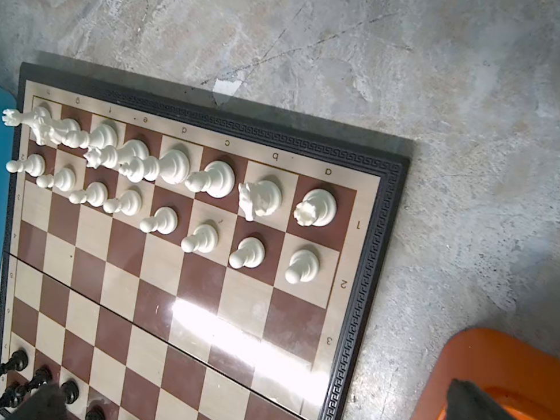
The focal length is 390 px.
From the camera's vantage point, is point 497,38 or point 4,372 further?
point 4,372

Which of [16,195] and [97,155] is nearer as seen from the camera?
[97,155]

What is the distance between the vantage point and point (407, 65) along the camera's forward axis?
0.648ft

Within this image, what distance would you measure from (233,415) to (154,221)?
12.1 centimetres

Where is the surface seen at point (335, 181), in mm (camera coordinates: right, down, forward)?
(28, -14, 205)

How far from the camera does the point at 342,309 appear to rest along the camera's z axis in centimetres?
21.2

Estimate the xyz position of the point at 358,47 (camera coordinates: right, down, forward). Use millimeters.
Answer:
(41, -81, 205)

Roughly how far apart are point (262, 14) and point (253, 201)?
4.14 inches

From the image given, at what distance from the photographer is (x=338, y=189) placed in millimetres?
204

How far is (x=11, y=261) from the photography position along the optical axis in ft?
1.018

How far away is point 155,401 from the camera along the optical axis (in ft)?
0.882

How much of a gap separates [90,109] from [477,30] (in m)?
0.236

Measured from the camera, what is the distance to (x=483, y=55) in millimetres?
185

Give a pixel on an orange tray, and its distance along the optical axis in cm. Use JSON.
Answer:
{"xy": [523, 350], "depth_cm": 18.7}

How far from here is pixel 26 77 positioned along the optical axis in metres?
0.279

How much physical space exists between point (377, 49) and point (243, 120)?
8.0cm

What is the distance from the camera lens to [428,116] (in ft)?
0.647

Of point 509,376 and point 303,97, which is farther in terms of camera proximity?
point 303,97
